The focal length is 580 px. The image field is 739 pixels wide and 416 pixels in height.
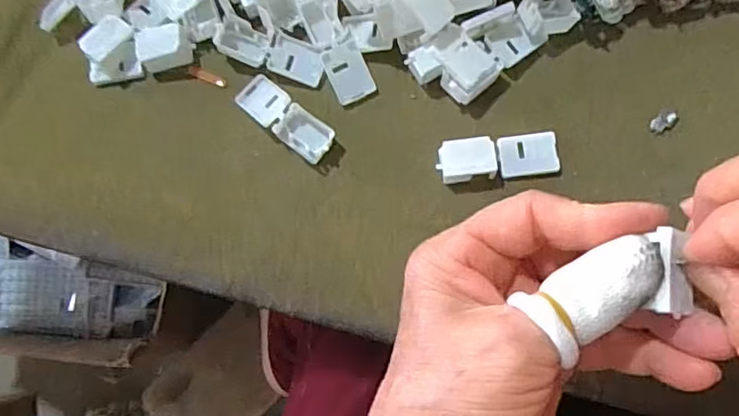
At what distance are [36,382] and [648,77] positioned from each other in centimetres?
107.3

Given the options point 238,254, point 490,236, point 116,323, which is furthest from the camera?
point 116,323

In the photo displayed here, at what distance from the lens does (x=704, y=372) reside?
0.185 metres

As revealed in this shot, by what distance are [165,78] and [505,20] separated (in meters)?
0.173

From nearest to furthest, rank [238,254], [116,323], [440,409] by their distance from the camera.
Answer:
[440,409]
[238,254]
[116,323]

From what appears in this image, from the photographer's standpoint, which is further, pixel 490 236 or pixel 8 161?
pixel 8 161

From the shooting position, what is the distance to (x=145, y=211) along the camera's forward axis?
283mm

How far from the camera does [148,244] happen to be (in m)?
0.279

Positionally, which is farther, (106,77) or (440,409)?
(106,77)

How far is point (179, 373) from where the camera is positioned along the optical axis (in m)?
0.746

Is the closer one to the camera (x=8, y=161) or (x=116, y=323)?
(x=8, y=161)

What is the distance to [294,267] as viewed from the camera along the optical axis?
273 millimetres

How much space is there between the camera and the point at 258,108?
0.283m

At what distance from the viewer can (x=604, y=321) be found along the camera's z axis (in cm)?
18.0

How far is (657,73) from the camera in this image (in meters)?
0.278

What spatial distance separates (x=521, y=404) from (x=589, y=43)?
18.9 centimetres

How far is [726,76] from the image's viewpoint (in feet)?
0.899

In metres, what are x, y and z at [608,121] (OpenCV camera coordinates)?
(0.113, -0.041, 0.275)

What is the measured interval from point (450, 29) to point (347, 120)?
65 mm

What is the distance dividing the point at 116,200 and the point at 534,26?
21.9 cm

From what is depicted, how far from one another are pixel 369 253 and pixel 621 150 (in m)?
0.127

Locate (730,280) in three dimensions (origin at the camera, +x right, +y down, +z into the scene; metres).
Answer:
(0.107, 0.021, 0.171)

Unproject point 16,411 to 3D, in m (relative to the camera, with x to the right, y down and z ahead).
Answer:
(-0.560, 0.323, 0.919)
